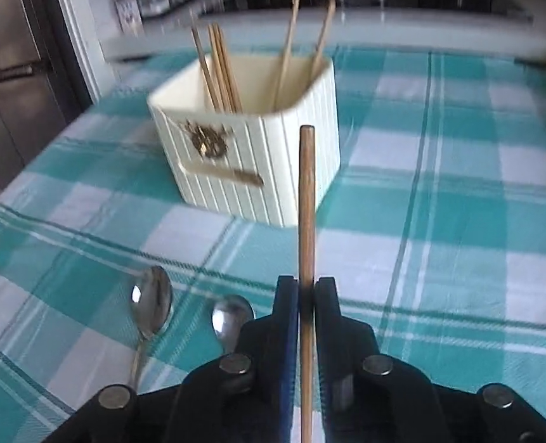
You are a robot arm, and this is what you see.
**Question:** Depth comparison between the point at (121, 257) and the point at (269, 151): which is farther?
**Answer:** The point at (121, 257)

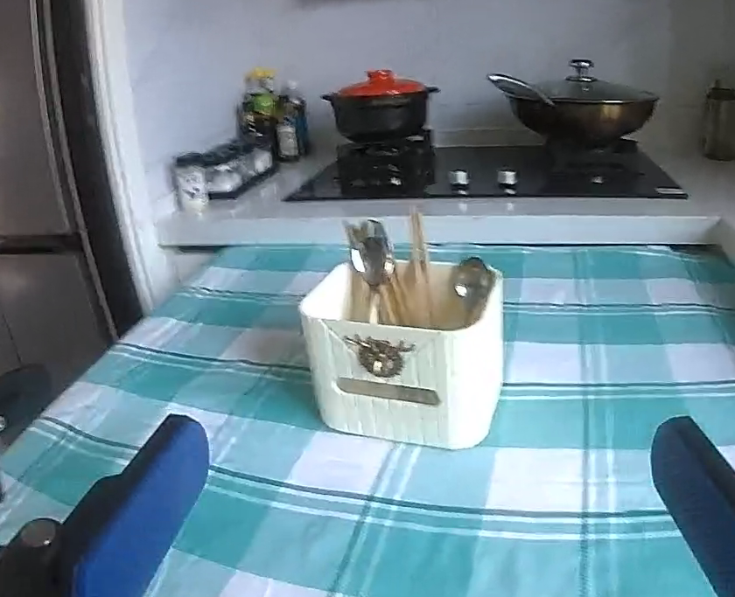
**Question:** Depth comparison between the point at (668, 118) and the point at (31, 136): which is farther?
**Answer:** The point at (668, 118)

